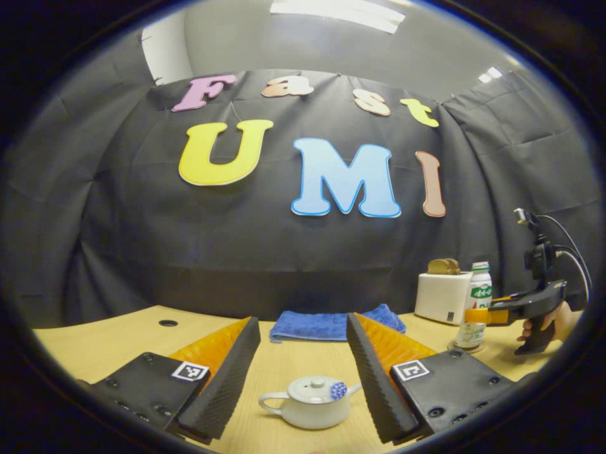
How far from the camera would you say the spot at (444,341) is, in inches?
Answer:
About 12.5 in.
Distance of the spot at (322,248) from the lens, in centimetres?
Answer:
About 60.0 cm.
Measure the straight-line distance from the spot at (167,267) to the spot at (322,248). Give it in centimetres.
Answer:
About 51.3 cm.
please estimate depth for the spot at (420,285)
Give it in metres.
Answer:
About 0.573 m.
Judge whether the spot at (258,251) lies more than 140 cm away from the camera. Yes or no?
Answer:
No.
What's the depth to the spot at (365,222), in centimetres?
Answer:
About 63.1 cm.
